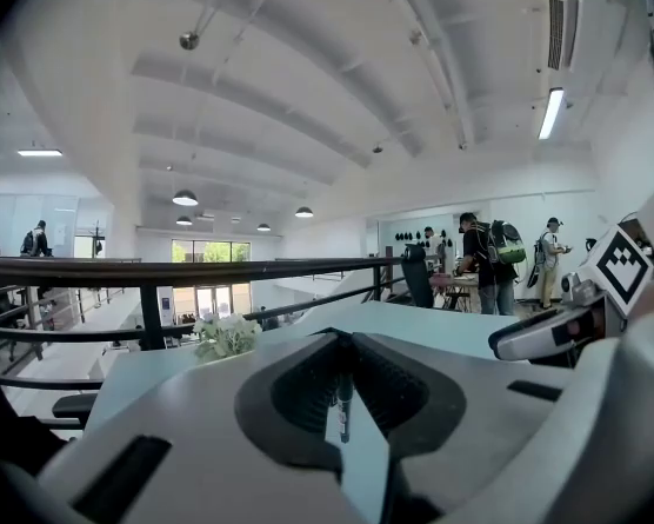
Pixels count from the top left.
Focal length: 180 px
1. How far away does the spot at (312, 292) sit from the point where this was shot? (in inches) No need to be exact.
270 in
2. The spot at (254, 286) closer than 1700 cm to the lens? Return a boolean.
true
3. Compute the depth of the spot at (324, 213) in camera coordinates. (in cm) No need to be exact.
634 cm
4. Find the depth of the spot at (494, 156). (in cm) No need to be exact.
268 cm
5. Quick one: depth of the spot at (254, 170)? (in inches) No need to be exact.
190 in
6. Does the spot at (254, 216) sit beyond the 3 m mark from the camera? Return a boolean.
true
